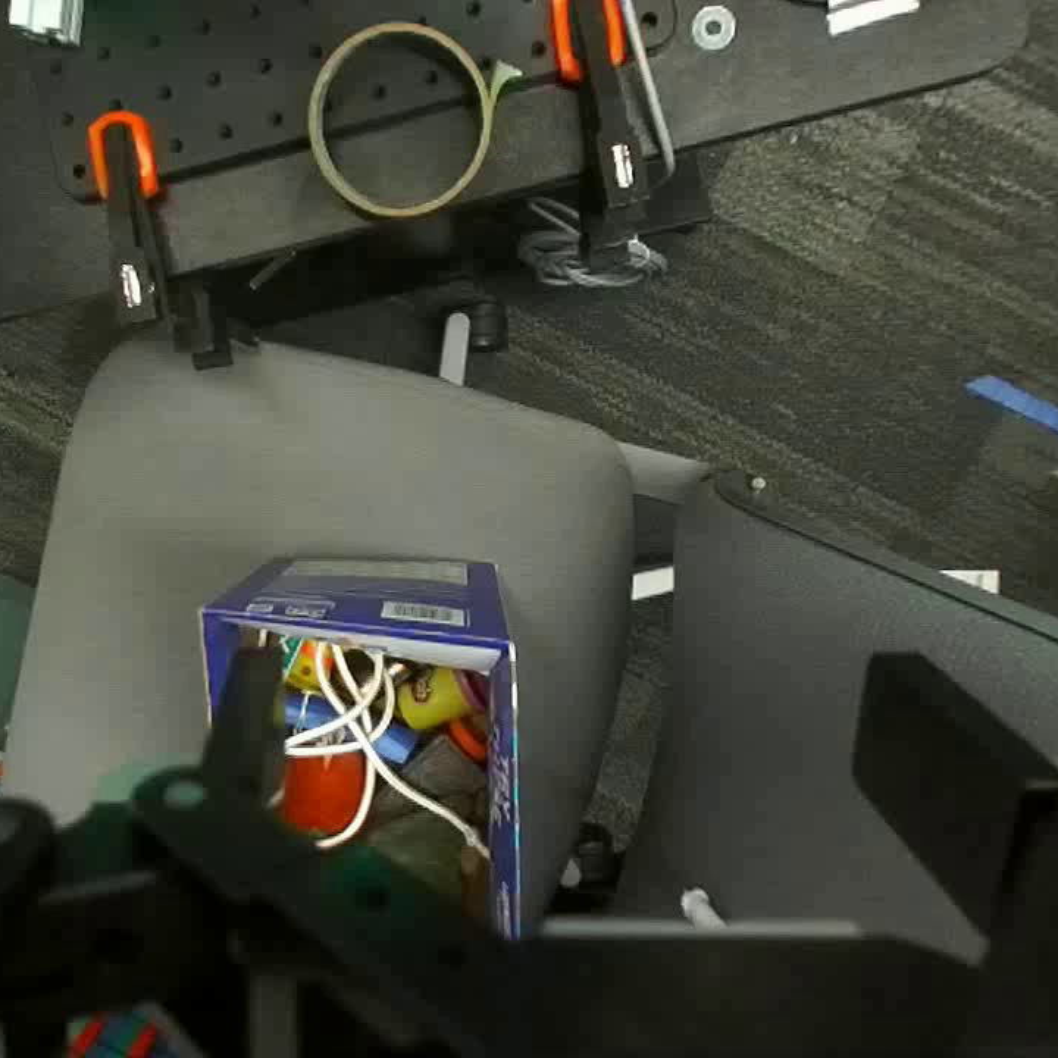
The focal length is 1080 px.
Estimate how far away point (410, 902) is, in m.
0.090
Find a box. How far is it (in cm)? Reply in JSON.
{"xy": [416, 607], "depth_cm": 62.5}
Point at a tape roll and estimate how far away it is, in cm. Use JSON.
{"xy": [318, 97], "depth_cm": 50.4}
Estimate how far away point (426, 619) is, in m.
0.592
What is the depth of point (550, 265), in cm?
102.7
